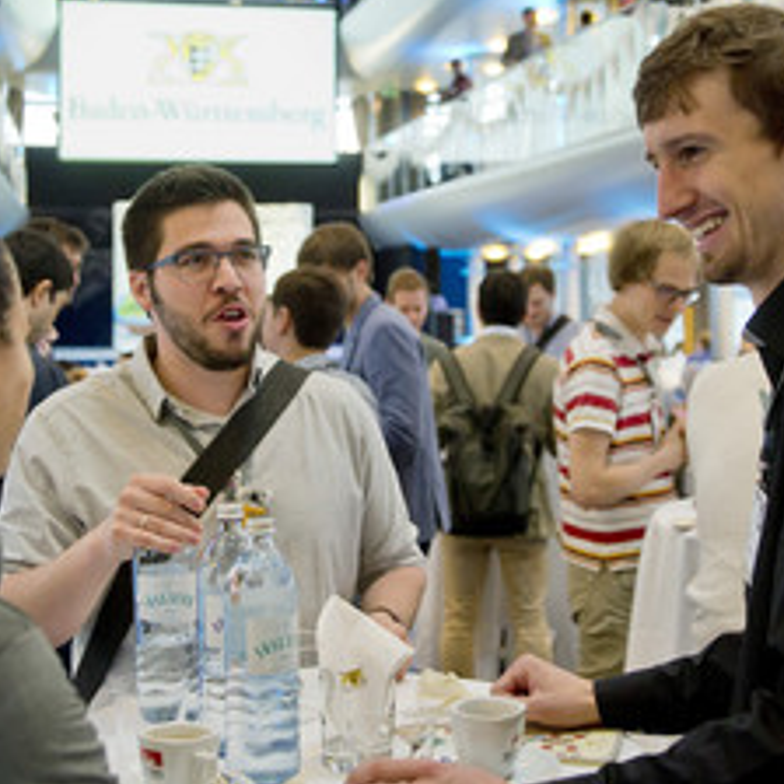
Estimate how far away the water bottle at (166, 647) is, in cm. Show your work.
Edges: (166, 555), (165, 723)
Physical size ≈ 25.7 cm
Size in pixels = √((166 - 165)² + (723 - 555)²) = 168 px
Focal length ≈ 1380 px
Distance from the camera = focal length × physical size / size in pixels = 1380 × 25.7 / 168 = 211.1 cm
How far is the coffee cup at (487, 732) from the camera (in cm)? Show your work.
Edges: (502, 696), (502, 779)
Physical size ≈ 10.6 cm
Size in pixels = 779 - 696 = 83 px
Distance from the camera = focal length × physical size / size in pixels = 1380 × 10.6 / 83 = 176.2 cm
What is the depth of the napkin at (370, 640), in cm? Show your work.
Edges: (317, 619), (404, 673)
Physical size ≈ 13.9 cm
Size in pixels = √((404 - 317)² + (673 - 619)²) = 102 px
Distance from the camera = focal length × physical size / size in pixels = 1380 × 13.9 / 102 = 188.1 cm
